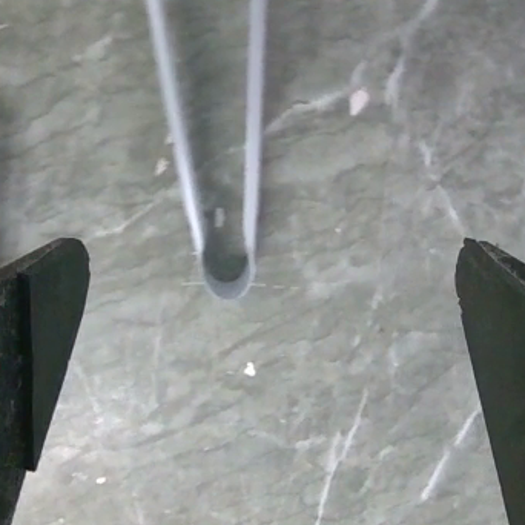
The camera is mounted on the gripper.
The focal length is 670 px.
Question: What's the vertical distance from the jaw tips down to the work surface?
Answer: 13.1 cm

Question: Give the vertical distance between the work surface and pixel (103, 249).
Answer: 0.0 cm

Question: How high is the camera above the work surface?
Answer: 27.8 cm

